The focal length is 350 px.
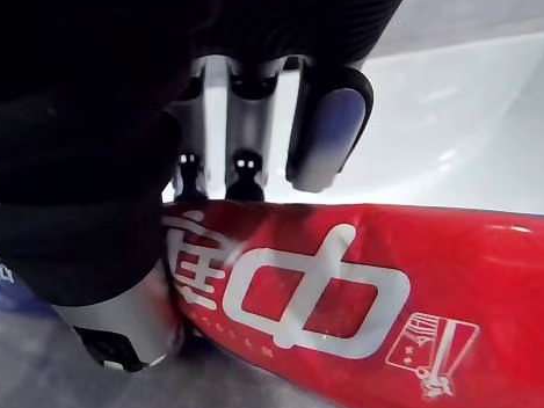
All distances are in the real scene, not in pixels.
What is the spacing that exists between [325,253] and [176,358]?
0.047m

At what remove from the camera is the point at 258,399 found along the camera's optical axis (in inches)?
3.23

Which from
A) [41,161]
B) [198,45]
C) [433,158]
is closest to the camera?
[41,161]

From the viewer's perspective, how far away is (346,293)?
0.222ft

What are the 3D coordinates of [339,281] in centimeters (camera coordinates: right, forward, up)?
(1.3, 6.9, -1.5)

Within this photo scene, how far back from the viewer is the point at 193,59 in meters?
0.064

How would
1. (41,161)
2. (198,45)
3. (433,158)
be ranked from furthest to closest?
(433,158)
(198,45)
(41,161)

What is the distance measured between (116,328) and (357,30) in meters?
0.073

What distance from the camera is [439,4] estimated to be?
0.407 m

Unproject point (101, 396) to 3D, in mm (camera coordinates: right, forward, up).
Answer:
(-44, 86, -50)

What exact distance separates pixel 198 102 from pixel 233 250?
56 mm

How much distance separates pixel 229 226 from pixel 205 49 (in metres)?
0.040

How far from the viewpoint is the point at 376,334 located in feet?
0.206

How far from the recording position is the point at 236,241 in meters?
0.082

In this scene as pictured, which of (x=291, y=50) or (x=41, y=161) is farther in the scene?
(x=291, y=50)

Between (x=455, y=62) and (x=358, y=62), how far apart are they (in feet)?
1.027

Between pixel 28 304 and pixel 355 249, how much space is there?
0.094 metres

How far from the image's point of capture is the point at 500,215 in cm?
6.8

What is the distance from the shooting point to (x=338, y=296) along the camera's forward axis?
0.223ft

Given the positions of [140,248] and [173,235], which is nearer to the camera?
[140,248]

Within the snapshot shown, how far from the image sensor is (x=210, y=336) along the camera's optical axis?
8.1 cm

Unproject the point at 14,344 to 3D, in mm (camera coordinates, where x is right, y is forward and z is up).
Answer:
(-79, 100, -43)
